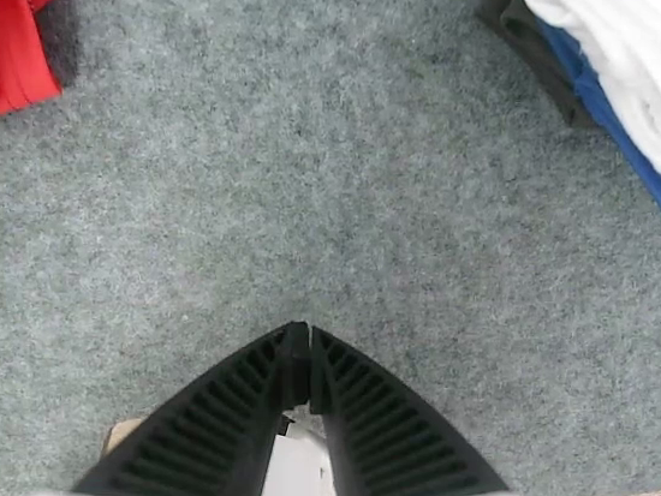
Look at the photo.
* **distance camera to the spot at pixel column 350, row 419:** 10.1 cm
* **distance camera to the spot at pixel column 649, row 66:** 14.5 cm
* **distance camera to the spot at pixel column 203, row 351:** 22.7 cm
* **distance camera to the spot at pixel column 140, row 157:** 20.8 cm
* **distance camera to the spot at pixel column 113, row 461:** 8.5 cm
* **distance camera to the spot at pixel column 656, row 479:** 25.0 cm
